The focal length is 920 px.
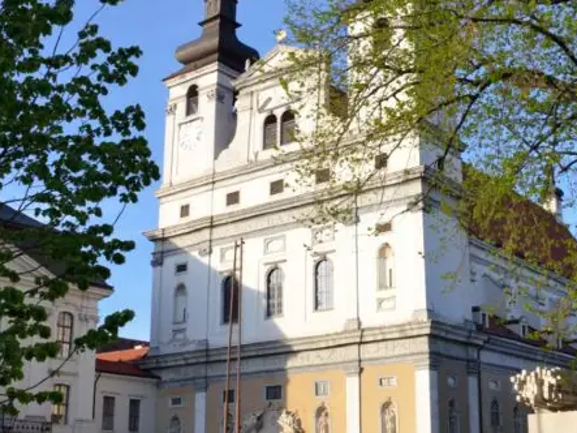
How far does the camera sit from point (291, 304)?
48.2 metres

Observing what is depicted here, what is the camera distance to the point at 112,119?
12442 millimetres

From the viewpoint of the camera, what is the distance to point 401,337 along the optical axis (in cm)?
4302

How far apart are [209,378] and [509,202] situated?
37.3 metres

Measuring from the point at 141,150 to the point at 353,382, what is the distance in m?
34.0

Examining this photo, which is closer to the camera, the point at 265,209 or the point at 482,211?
the point at 482,211

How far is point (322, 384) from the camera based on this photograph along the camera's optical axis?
4613 centimetres

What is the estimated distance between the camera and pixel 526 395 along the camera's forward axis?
21253 millimetres

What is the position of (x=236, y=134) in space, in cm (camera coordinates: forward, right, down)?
(5273, -290, -461)

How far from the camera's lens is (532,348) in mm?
49810

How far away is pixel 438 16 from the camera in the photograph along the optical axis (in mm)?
13440

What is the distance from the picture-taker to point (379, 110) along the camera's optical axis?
15.1m

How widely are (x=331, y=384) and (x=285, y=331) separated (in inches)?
157

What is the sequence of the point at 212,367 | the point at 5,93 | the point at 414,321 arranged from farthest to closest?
the point at 212,367
the point at 414,321
the point at 5,93

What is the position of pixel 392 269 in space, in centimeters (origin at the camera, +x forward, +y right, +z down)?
(4457, 505, 256)

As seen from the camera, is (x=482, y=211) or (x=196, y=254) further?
(x=196, y=254)

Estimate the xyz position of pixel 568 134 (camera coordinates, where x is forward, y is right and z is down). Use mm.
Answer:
(13938, 4334, -1260)

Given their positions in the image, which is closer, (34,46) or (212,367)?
(34,46)

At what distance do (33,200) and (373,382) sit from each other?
3415cm

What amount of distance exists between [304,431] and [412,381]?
669 centimetres

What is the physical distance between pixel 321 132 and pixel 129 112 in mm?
3805

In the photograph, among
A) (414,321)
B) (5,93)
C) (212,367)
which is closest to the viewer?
(5,93)

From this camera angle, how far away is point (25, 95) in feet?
37.7
